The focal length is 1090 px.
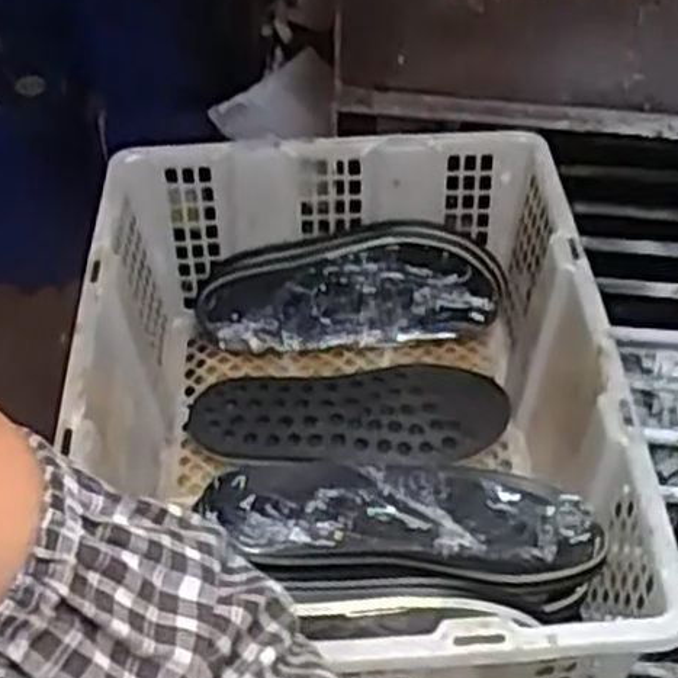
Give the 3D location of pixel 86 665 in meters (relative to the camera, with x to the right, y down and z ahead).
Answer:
(-0.073, 0.095, 0.309)

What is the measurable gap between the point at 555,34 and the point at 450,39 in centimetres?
8.3

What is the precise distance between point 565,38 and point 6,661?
723 millimetres

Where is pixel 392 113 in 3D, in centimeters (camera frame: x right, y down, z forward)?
(4.5, -18.6, 92.1)

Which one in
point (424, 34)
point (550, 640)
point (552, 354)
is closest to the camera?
point (550, 640)

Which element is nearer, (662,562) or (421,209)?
(662,562)

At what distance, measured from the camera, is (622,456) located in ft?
2.126

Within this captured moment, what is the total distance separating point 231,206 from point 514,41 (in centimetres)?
26.4

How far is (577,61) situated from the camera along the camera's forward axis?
896 mm

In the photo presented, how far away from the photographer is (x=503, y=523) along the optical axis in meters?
0.673

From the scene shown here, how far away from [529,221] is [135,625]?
2.059 ft

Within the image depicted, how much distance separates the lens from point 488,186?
0.903 meters

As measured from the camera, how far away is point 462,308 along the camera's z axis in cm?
91.4

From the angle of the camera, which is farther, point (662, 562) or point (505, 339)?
point (505, 339)

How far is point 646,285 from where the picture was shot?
3.576 feet

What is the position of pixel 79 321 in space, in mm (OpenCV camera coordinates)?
(-176, -11, 739)

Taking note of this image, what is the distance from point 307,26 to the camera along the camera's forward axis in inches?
53.01

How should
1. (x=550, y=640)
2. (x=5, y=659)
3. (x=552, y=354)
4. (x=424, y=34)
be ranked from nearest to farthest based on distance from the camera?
(x=5, y=659) → (x=550, y=640) → (x=552, y=354) → (x=424, y=34)

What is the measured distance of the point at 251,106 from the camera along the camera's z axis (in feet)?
3.556

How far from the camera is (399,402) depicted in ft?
2.789

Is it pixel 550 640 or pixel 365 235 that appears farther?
pixel 365 235

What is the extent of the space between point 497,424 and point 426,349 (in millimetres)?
106

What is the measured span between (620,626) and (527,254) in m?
0.418
